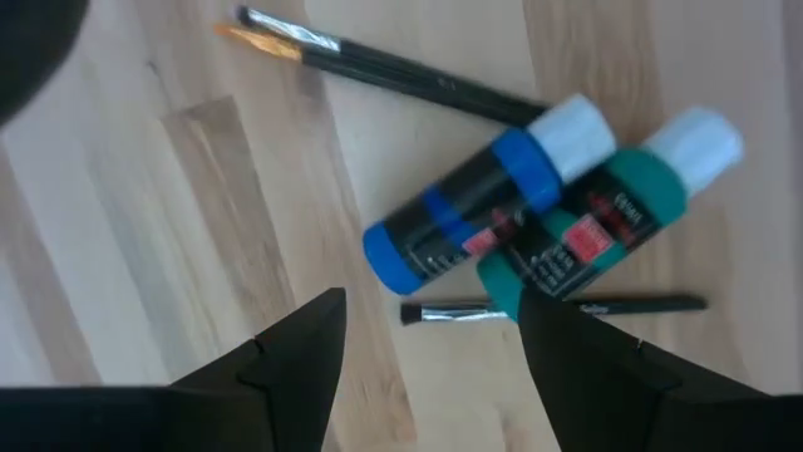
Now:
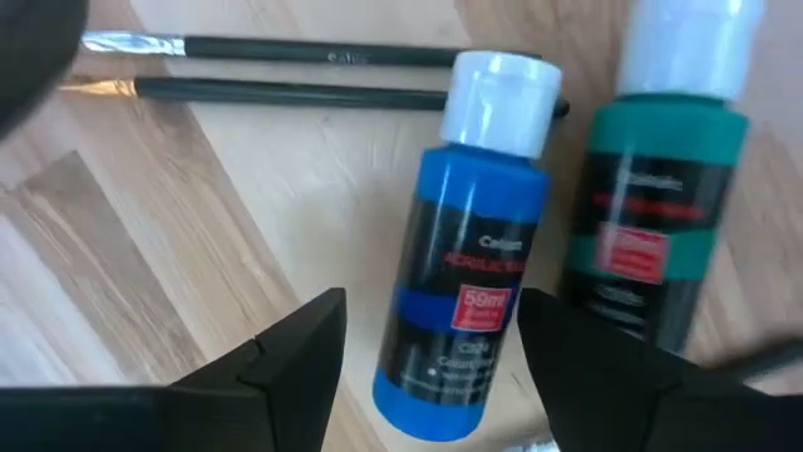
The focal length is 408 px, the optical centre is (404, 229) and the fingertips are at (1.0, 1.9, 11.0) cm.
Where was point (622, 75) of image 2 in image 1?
[646, 141]
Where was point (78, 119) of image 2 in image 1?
[241, 73]
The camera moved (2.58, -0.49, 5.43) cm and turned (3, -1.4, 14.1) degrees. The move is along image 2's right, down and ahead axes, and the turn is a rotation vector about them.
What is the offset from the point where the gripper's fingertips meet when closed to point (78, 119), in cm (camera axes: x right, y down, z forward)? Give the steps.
In image 1: (241, 73)
Lens distortion: small
Without the rotation = (241, 73) rotated by (-3, 1.4, -14.1) degrees = (225, 140)
Shift in x = 225 - 78 = 147 px
Pixels from centre = 225 - 404 = -179 px
Depth = (focal length · move right - pixels from centre · move ahead) / shift = (408 · 2.58 - (-179) · 5.43) / 147 = (1052.64 - (-971.97)) / 147 = 2024.61 / 147 = 13.8 cm
Right of the camera ≈ -11.2 cm
Down from the camera ≈ -3.8 cm
Offset = (right, down, depth) - fingertips = (-11.2, -3.8, 13.8) - (1.0, 1.9, 11.0) = (-12.2, -5.7, 2.8) cm
Between the fingers? no
